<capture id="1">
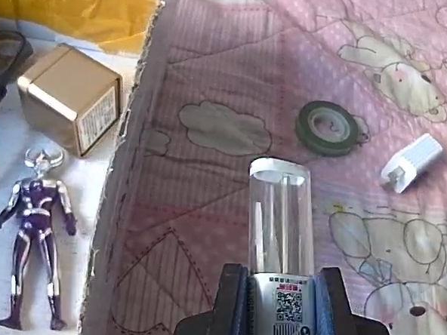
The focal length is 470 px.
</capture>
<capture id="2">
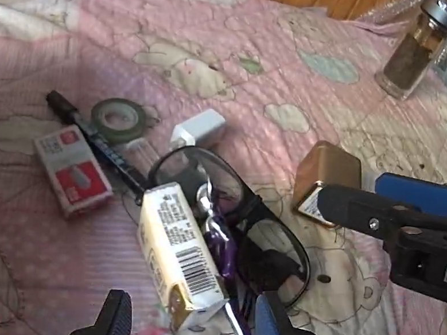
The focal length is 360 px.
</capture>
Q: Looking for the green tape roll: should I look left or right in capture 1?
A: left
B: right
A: B: right
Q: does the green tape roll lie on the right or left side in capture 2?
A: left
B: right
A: A: left
